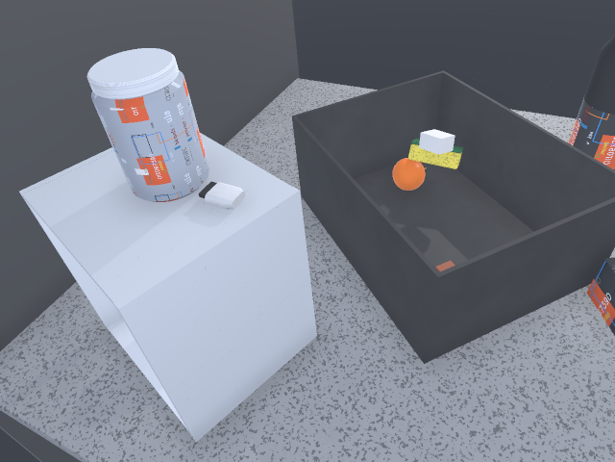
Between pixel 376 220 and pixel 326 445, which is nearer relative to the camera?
pixel 326 445

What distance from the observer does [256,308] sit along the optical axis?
20.20 inches

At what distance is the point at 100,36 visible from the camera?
0.687 metres

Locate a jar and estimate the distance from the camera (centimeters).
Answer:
[150, 122], 41.2 centimeters

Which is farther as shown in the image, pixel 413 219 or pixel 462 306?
pixel 413 219

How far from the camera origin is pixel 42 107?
0.636 metres

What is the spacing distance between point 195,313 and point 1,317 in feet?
1.297

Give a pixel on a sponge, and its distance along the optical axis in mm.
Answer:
(430, 157), 796 mm

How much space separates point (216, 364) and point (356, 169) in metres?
0.501

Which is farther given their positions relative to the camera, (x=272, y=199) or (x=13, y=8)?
(x=13, y=8)

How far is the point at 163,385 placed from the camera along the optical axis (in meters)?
0.461

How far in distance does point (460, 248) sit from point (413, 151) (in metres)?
0.188

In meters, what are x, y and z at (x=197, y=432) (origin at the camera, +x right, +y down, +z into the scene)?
(-0.129, 0.237, 0.544)

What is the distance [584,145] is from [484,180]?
163 mm

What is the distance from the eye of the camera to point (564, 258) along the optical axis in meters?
0.586

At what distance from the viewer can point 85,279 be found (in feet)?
2.013

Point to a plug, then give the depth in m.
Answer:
[222,194], 0.459 m

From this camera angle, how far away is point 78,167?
539mm

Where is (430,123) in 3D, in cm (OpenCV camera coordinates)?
(23.9, -20.8, 89.7)

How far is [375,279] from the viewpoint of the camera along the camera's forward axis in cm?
66.3
